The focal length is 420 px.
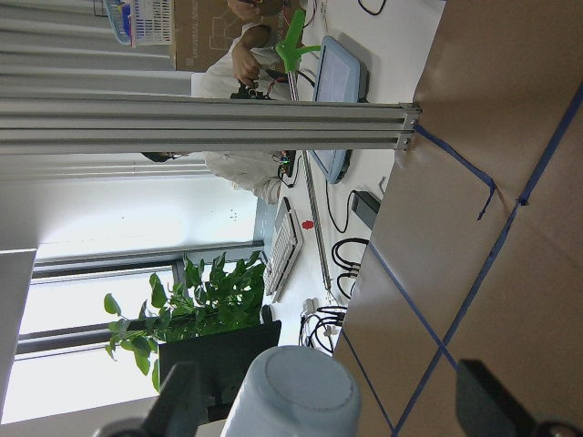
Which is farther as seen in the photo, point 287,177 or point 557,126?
point 287,177

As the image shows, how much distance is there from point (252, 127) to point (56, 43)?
3.12 meters

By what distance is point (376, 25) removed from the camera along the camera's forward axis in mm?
845

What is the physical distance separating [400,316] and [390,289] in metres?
0.05

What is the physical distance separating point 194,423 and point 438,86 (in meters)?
0.55

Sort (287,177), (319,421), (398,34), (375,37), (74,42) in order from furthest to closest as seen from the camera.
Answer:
1. (74,42)
2. (287,177)
3. (375,37)
4. (398,34)
5. (319,421)

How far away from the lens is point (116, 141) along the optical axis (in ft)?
1.63

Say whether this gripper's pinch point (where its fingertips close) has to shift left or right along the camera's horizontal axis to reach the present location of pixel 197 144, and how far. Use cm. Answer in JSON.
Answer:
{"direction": "left", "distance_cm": 13.2}

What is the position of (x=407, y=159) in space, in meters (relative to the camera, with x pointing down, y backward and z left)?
(-0.090, -0.651, -0.175)

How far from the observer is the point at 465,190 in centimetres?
54.3

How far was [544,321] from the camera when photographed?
447 millimetres

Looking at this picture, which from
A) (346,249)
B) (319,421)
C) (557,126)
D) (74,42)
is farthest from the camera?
(74,42)

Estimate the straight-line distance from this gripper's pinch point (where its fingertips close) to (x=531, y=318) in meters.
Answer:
0.39

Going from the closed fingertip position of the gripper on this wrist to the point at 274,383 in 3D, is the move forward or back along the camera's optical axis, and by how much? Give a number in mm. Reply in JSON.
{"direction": "forward", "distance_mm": 34}

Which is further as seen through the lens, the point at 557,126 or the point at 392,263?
the point at 392,263

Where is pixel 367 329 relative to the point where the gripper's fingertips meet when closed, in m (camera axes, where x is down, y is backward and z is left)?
(0.154, -0.650, -0.130)

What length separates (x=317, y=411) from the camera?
0.611 feet

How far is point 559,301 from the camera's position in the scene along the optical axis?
42.9cm

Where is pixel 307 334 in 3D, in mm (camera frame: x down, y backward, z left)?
(362, -1319, -44)

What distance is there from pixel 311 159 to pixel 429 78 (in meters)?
0.61

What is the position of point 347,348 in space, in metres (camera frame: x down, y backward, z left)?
(0.275, -0.898, -0.115)

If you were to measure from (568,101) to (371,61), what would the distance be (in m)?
0.53

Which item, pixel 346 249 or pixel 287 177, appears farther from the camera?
pixel 287 177

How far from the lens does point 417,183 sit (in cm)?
63.2

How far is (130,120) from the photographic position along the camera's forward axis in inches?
19.14

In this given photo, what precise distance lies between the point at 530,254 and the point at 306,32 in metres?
0.94

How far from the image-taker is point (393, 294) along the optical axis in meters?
0.72
